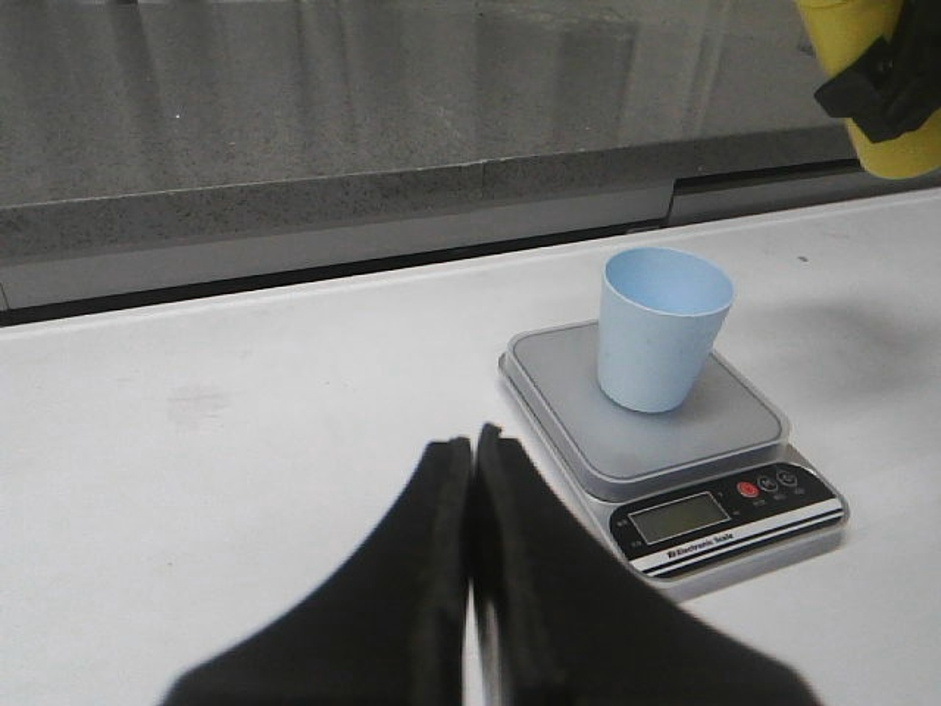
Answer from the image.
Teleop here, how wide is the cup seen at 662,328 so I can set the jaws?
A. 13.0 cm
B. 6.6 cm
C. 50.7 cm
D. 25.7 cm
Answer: B
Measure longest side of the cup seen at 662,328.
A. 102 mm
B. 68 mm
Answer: A
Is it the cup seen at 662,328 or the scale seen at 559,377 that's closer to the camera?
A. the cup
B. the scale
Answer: A
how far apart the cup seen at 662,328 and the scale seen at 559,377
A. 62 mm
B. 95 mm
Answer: B
